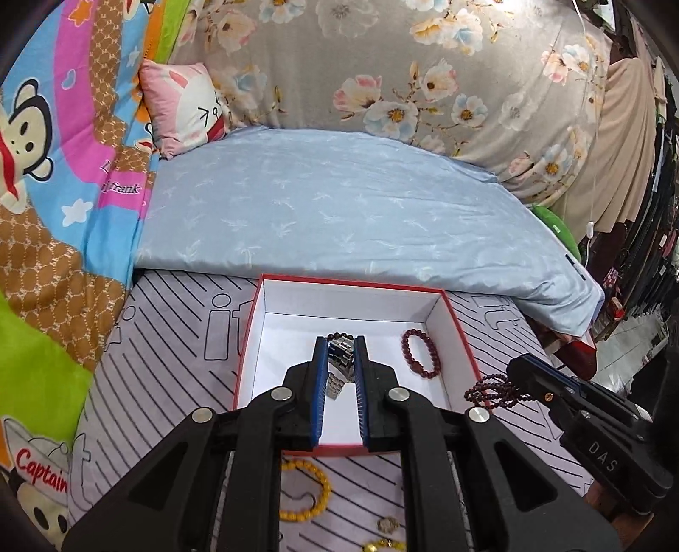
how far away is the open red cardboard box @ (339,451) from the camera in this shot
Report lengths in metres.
0.176

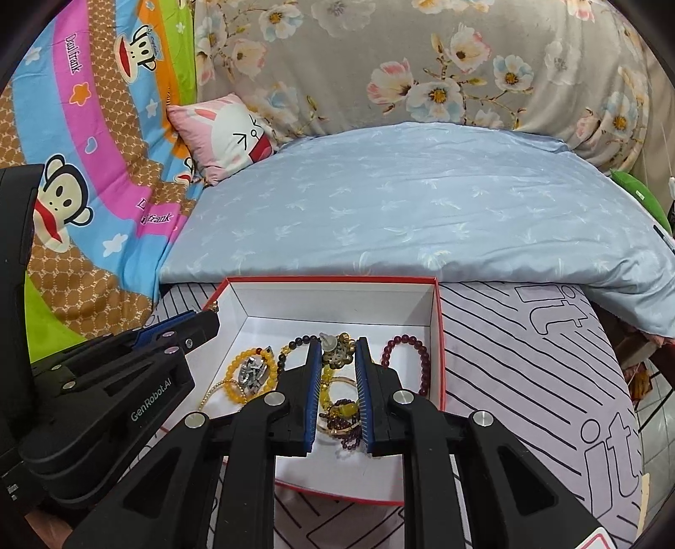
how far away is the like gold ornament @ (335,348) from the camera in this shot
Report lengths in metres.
0.128

